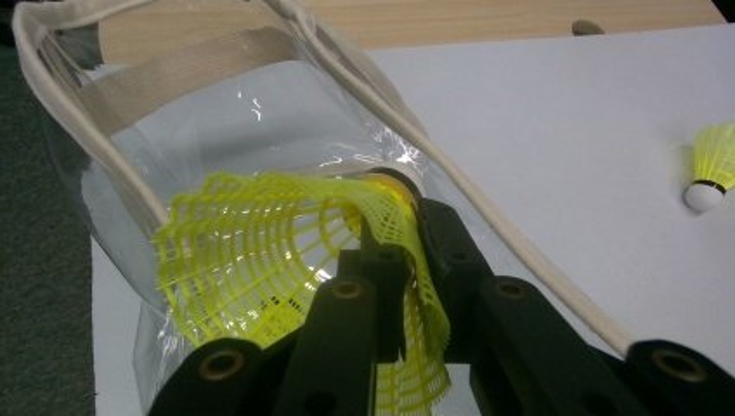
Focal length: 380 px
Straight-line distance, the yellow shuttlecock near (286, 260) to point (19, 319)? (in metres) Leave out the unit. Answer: 1.018
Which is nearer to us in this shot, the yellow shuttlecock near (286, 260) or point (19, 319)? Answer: yellow shuttlecock near (286, 260)
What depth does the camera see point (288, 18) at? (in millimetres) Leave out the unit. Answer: 152
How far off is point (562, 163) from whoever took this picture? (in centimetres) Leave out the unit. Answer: 36.3
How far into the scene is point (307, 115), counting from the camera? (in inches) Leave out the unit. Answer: 12.7
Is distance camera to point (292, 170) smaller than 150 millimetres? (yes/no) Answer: no
